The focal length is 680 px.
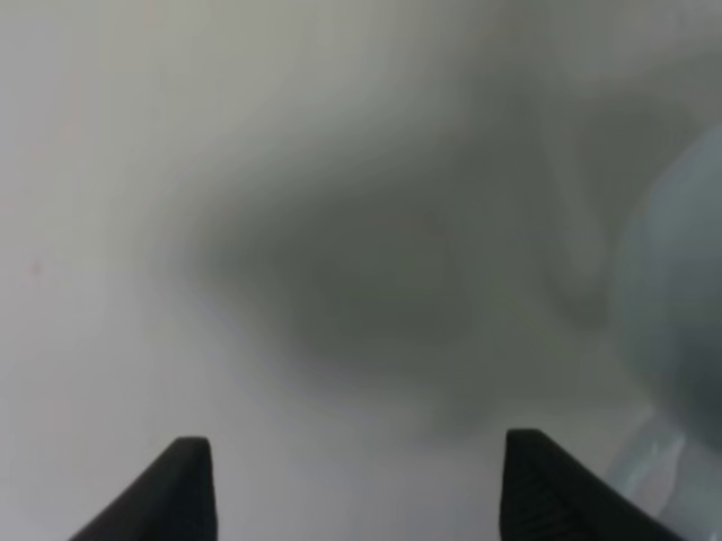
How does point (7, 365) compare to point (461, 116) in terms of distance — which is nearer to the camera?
point (461, 116)

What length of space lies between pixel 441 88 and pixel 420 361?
0.237 ft

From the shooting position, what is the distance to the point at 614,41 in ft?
0.57

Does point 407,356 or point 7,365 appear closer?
point 407,356

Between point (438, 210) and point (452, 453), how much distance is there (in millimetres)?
64

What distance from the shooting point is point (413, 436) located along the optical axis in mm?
180

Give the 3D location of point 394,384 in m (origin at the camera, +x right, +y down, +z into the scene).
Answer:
(0.007, 0.029, 0.181)

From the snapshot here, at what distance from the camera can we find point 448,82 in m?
0.18

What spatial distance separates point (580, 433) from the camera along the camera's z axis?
0.564ft

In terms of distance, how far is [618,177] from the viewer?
0.17m

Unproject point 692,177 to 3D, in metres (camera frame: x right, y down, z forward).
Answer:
(0.079, -0.024, 0.168)

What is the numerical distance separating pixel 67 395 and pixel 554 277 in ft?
0.46

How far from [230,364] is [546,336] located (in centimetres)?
8.6

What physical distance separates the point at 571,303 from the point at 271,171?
8.7 centimetres

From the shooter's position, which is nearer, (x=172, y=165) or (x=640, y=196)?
(x=640, y=196)

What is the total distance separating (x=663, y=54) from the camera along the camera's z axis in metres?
0.17

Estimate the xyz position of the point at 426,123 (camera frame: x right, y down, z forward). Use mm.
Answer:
(16, -40, 181)

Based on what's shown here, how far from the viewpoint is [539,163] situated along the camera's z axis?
17.5 centimetres

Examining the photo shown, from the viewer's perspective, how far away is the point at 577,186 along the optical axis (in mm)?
173

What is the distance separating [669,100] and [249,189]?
11.1 cm

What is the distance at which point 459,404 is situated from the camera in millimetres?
178
